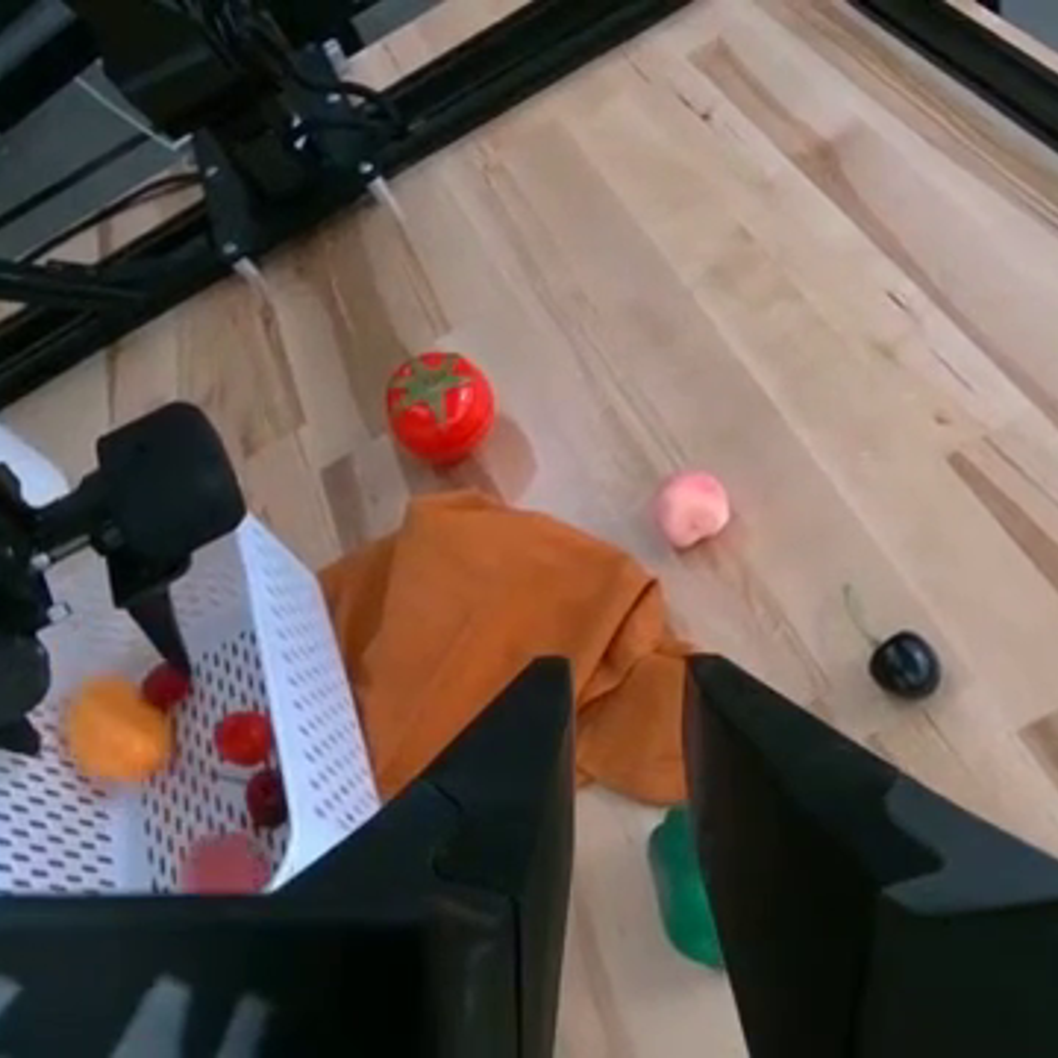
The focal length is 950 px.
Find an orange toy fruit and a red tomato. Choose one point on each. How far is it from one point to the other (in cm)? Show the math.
Orange toy fruit: pixel (113, 721), depth ≈ 42.8 cm
Red tomato: pixel (442, 398), depth ≈ 46.6 cm
Gap across the image ≈ 21.0 cm
Depth gap = 46.6 - 42.8 = 3.8 cm
Straight-line distance = √(gap across the image² + depth gap²) = √(21.0² + 3.8²) = 21.3 cm
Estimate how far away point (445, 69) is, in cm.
67.7
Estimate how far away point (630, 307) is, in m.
0.512
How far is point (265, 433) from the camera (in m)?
0.566
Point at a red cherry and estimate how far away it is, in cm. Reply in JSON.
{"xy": [245, 733], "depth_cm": 41.9}
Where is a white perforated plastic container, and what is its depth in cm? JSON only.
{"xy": [54, 833], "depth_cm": 40.7}
